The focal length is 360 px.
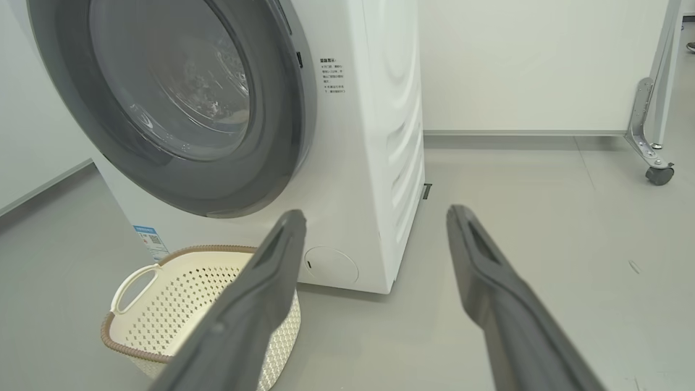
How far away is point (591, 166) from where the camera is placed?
96.1 centimetres

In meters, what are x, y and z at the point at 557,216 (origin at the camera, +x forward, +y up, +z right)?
(0.821, -0.050, 0.497)

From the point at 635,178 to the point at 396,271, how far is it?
28.23 inches

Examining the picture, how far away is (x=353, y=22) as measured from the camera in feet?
1.390

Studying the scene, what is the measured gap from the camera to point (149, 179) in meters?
0.668

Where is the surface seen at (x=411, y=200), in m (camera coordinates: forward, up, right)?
(0.822, -0.011, 0.147)

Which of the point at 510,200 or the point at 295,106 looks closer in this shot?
the point at 295,106

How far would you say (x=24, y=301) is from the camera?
90.7cm

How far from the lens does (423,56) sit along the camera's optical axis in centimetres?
100.6

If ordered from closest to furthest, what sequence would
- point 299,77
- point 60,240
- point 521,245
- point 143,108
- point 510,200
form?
point 299,77 < point 143,108 < point 521,245 < point 510,200 < point 60,240

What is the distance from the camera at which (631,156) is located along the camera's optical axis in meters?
0.978

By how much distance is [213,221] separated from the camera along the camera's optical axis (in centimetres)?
72.5

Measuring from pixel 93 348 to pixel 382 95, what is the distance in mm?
736

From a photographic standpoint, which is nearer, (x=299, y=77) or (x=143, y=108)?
(x=299, y=77)

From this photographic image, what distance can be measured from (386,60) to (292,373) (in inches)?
20.99

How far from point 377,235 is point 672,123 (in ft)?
3.876

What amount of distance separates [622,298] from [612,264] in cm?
8.7

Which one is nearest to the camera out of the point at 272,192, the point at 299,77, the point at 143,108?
the point at 299,77

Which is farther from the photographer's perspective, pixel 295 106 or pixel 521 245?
pixel 521 245

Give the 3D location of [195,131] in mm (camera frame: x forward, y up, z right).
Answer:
(666, 116, -273)

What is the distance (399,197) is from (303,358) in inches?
13.07

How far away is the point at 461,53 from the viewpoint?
3.200ft

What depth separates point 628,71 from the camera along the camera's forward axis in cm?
88.0
